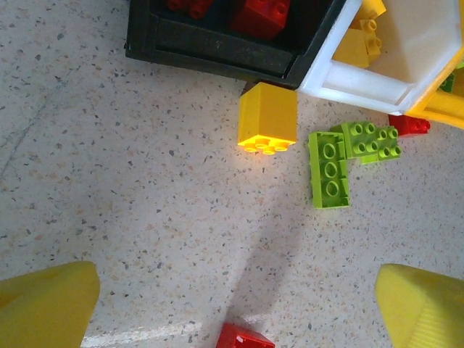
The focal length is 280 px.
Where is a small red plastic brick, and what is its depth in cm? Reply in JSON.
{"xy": [234, 336], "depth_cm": 17.8}
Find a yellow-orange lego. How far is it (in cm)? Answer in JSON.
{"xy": [268, 105], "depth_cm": 19.2}
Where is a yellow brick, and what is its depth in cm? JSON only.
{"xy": [351, 52], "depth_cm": 22.9}
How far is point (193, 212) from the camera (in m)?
0.195
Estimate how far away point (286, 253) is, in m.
0.223
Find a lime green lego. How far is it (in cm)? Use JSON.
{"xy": [328, 155], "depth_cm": 24.0}
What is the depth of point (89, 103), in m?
0.174
